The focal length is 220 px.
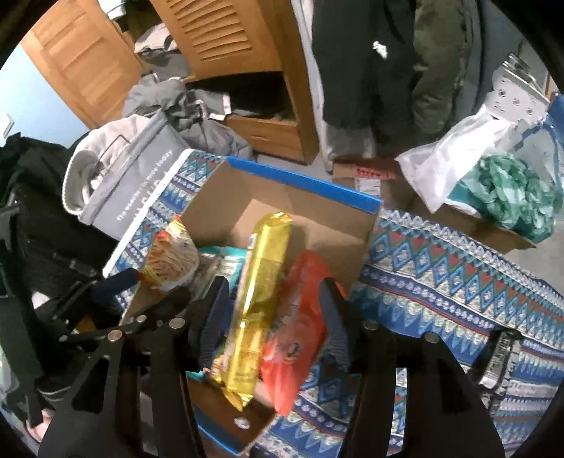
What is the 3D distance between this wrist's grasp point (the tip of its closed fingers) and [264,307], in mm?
84

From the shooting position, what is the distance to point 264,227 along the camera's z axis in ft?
0.718

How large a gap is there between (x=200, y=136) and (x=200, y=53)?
1.090 ft

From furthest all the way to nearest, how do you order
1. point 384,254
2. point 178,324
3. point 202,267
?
point 384,254 > point 202,267 > point 178,324

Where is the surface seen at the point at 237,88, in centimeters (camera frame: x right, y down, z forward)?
(-15.8, -62.3, 82.3)

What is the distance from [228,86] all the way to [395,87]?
74.5cm

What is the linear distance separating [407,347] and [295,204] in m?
0.267

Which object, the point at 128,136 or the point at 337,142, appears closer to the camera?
the point at 128,136

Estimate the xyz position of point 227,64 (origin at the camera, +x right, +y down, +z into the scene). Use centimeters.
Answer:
(-14.6, -52.3, 54.1)

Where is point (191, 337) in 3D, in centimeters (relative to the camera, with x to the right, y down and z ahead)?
(-3.0, 4.1, 7.0)

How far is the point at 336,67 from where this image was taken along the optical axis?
1.109 feet

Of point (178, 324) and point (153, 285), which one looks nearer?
point (178, 324)

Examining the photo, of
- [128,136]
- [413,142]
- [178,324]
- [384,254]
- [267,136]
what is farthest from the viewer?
[267,136]

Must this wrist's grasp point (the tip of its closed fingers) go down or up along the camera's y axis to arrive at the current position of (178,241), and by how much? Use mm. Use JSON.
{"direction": "up", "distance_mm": 22}

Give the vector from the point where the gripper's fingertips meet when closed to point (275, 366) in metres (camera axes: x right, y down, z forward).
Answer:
(0.001, 0.083, 0.032)

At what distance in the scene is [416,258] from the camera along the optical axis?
0.810 ft

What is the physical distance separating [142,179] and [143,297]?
1.127ft

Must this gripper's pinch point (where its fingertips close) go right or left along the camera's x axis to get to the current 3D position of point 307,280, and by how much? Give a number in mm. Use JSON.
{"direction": "right", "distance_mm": 29}

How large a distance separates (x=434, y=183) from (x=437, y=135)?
0.101 metres

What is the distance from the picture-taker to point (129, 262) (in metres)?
0.419

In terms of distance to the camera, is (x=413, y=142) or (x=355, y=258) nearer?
(x=355, y=258)

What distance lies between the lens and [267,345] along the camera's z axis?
195mm

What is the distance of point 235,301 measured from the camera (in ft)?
0.712

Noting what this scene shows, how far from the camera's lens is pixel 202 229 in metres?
0.316

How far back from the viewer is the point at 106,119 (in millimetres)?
713

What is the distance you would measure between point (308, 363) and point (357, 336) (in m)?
0.111

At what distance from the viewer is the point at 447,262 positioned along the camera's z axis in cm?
23.0
